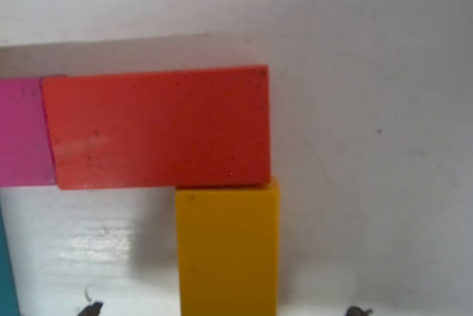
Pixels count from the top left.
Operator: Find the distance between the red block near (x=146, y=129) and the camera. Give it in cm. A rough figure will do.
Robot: Approximately 9 centimeters
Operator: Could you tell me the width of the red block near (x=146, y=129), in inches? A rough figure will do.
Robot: Approximately 1 inch
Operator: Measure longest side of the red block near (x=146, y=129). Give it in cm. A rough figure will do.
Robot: Approximately 6 centimeters
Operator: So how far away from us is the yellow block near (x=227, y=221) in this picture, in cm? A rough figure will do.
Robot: Approximately 9 centimeters
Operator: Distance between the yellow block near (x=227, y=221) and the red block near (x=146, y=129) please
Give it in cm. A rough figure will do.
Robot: Approximately 3 centimeters
